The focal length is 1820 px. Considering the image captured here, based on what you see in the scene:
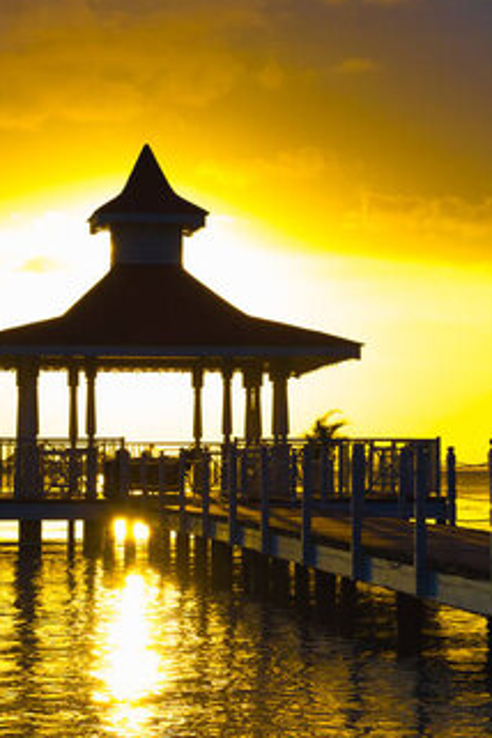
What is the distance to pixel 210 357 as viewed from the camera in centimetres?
3953

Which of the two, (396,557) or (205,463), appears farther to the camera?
(205,463)

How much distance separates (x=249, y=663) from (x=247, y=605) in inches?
339

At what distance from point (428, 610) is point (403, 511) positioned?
224 centimetres

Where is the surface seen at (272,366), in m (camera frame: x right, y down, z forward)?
(0.60, -0.05, 41.00)

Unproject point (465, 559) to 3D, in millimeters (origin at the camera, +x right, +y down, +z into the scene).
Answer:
(2318, 2015, 19191)

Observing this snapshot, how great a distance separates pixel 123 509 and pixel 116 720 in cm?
2116

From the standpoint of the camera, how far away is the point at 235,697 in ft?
62.1

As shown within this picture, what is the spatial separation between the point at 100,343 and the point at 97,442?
2.73 m

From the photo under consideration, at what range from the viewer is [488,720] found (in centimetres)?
1707

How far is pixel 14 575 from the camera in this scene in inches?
1522

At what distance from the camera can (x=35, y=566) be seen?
136 ft

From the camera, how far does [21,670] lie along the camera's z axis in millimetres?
21695

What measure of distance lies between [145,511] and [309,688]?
1824cm

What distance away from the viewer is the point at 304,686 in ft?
65.0

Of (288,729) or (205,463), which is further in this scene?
(205,463)

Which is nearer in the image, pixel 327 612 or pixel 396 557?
pixel 396 557

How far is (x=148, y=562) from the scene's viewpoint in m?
43.1

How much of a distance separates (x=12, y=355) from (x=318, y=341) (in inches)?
259

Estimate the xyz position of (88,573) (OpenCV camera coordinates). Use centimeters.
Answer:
(-338, 440, 3909)

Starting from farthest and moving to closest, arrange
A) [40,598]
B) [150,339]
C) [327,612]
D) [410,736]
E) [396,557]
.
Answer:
[150,339] → [40,598] → [327,612] → [396,557] → [410,736]

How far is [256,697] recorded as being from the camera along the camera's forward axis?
1889 cm

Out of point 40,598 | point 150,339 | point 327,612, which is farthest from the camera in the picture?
point 150,339
